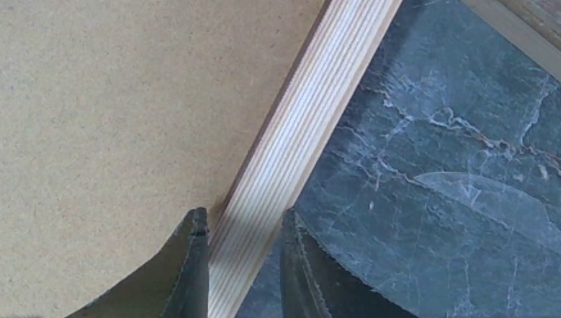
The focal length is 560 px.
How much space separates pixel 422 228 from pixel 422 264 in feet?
0.037

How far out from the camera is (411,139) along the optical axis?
164mm

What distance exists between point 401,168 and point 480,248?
0.035 meters

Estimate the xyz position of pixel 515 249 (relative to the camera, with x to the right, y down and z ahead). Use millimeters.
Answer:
(70, 27, 170)

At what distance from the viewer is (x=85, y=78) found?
6.01 inches

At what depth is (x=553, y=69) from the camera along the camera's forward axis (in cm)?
15.6

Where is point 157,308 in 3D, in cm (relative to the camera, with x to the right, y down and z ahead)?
(-1.8, 2.2, 8.1)

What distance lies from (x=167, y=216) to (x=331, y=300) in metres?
0.086

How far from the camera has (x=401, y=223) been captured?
0.168 m

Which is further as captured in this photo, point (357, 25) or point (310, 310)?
point (357, 25)

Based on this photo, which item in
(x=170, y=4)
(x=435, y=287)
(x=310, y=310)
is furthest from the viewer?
(x=435, y=287)

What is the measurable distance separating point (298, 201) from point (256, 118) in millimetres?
29

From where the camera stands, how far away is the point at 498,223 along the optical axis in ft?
0.552

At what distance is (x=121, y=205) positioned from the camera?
159mm

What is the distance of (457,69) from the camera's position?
161 millimetres

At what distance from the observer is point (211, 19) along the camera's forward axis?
0.151m

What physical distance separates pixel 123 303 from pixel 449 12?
4.78 inches

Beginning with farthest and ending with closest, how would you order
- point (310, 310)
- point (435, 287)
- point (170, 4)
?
1. point (435, 287)
2. point (170, 4)
3. point (310, 310)

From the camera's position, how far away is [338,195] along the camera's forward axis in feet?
0.547

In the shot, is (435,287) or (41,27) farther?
(435,287)

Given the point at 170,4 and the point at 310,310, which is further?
the point at 170,4

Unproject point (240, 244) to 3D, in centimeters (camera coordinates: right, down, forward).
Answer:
(-1.1, 2.4, 15.7)

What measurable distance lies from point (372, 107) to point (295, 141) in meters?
0.026
